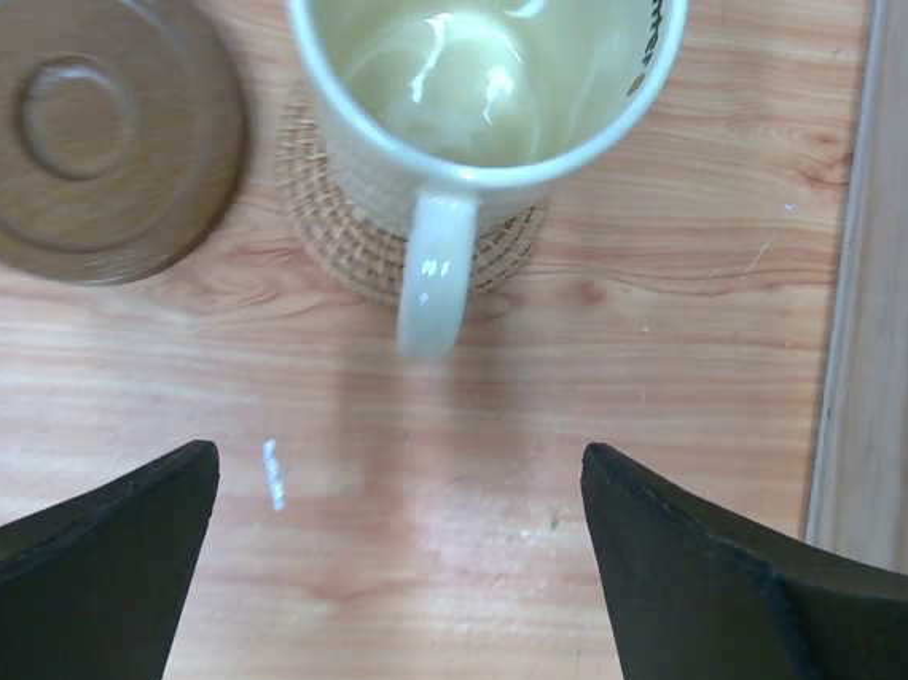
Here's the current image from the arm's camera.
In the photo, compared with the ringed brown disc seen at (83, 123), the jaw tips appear lower.
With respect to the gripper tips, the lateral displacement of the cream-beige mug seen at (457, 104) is 0.018 m right.
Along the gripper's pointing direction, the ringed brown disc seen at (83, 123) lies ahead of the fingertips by 0.118 m.
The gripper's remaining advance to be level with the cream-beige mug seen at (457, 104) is 0.131 m.
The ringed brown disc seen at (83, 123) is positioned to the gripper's left.
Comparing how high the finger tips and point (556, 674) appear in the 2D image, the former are higher.
